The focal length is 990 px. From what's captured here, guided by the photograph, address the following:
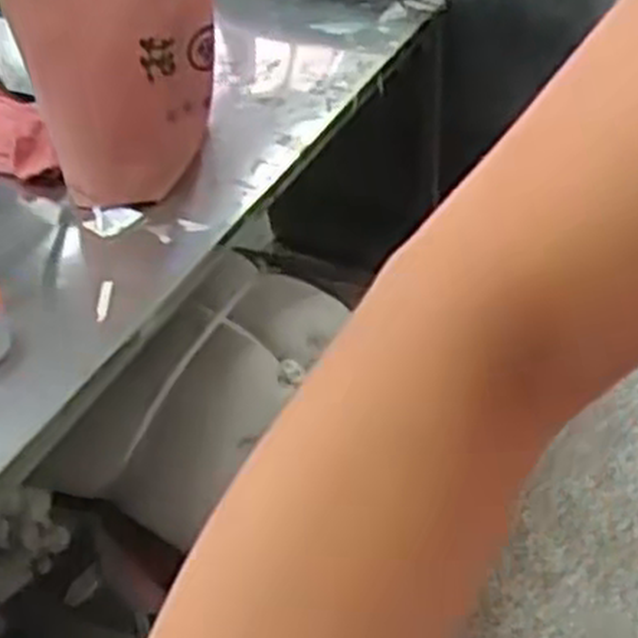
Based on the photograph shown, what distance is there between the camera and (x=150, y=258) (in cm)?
93.3

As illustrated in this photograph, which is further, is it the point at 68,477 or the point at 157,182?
the point at 157,182

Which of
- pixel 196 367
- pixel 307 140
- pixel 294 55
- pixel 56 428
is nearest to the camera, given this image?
pixel 56 428

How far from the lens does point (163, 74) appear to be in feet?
3.215

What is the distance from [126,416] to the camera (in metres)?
0.944

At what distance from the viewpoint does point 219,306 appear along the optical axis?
3.507 ft

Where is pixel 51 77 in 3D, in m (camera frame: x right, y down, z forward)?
(-0.255, -0.230, 0.940)

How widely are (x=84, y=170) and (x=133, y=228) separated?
9.8 cm

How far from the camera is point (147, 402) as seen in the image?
3.146ft

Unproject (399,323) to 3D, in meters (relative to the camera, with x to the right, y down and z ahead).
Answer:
(0.019, 0.001, 0.227)

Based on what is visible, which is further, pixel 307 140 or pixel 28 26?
pixel 307 140

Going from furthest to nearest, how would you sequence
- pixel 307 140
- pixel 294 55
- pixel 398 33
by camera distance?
pixel 294 55, pixel 398 33, pixel 307 140

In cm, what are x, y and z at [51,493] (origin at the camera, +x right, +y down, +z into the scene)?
(-24.2, 15.7, 88.7)

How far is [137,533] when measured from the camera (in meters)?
0.919

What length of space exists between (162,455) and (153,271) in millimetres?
178

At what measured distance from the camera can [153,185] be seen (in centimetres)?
103.8

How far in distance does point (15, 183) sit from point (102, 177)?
11.3 cm

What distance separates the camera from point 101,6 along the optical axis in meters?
0.915

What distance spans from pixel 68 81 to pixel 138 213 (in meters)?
0.141

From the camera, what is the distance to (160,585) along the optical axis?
964mm

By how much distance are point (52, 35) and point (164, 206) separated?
192 mm

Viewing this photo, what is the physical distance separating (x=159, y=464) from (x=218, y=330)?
5.86 inches

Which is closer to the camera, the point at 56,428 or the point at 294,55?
the point at 56,428
